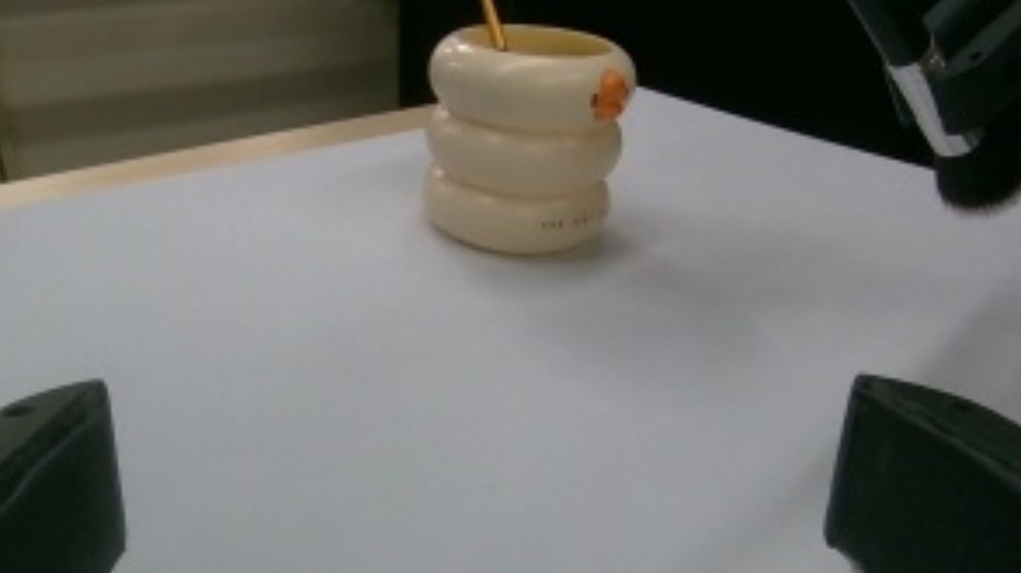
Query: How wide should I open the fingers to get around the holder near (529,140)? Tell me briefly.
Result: It measures about 9.5cm.
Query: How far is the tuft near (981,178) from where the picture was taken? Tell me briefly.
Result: The depth is 24.2cm.
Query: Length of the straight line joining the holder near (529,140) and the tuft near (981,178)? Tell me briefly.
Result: About 17.8cm apart.
